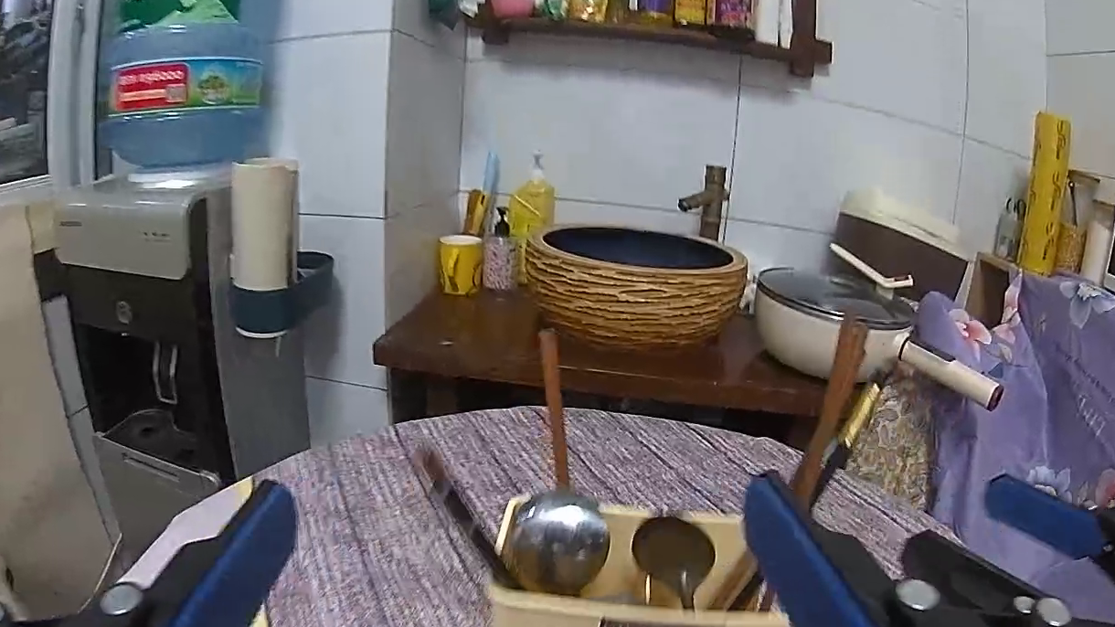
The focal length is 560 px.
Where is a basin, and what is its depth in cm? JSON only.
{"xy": [615, 285], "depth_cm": 78.6}
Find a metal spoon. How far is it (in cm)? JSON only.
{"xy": [671, 549], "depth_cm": 22.2}
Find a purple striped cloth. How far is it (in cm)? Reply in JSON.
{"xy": [381, 623], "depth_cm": 34.5}
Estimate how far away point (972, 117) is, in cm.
93.0
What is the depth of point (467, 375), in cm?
83.2
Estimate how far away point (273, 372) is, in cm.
84.4
